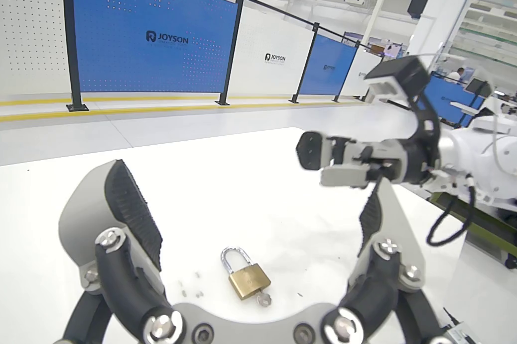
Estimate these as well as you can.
- Could you tell me the width of the padlock @ 251,280? No need to be exact.
- 0.04m.
- distance from camera to the padlock @ 251,280?
[A] 0.67m
[B] 0.31m
[C] 1.44m
[D] 0.14m
- [B] 0.31m
